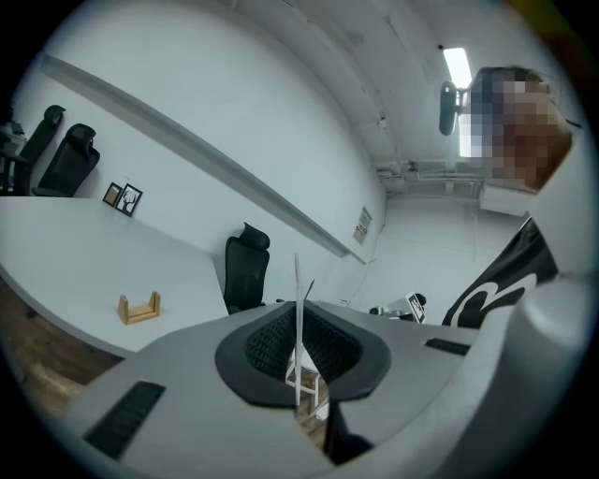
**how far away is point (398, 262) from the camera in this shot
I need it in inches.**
78.2 in

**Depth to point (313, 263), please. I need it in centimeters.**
170.6 cm

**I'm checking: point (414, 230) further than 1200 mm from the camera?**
Yes

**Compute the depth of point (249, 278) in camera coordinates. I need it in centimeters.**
104.9 cm

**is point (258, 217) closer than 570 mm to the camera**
No

